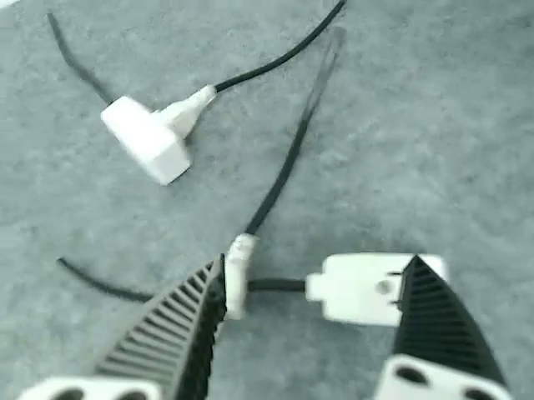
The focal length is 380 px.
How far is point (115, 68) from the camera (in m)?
0.256
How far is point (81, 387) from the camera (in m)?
0.072
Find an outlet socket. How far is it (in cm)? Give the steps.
Pixel: (363, 288)
Endpoints: (356, 323), (360, 253)
Size in pixels = √((360 − 356)² + (323 − 253)²) = 70 px
Actual size ≈ 3.0 cm
Depth = focal length × actual size ÷ size in pixels = 380 × 3.0 ÷ 70 = 16.3 cm
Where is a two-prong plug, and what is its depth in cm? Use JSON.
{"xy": [146, 144], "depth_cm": 19.1}
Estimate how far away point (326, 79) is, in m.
0.232
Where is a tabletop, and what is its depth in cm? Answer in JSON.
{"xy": [451, 124], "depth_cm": 20.9}
